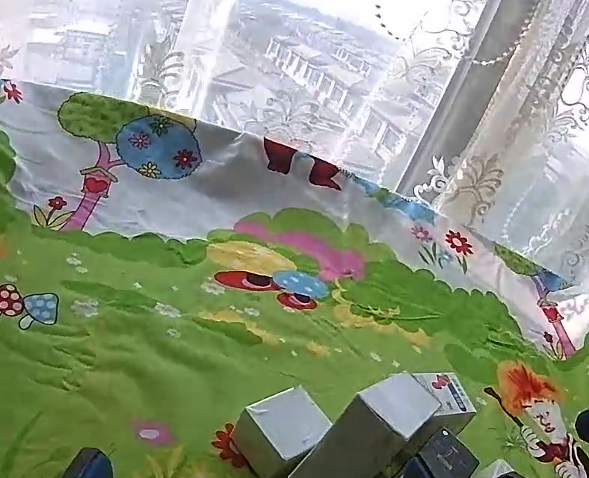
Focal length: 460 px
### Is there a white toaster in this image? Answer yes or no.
no

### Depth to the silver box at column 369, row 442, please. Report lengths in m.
0.203 meters

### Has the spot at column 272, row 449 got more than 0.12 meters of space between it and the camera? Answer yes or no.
yes

